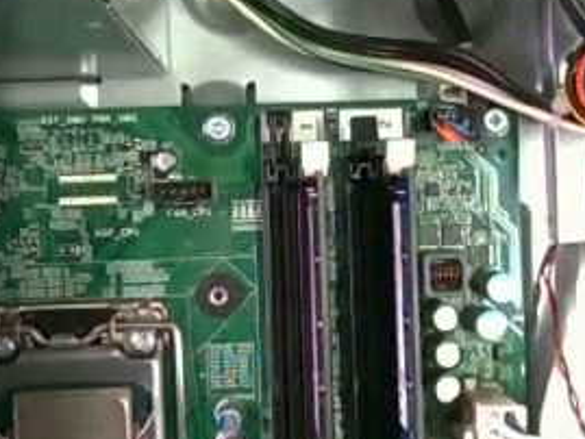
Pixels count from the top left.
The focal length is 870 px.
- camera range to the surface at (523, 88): 21.6 cm
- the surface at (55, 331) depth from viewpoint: 22.1 cm
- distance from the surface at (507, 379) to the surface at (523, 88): 7.5 cm
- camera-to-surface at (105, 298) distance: 22.4 cm
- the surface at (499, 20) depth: 23.6 cm
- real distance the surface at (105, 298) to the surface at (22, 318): 2.1 cm
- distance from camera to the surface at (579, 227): 23.4 cm
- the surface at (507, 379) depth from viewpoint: 22.4 cm
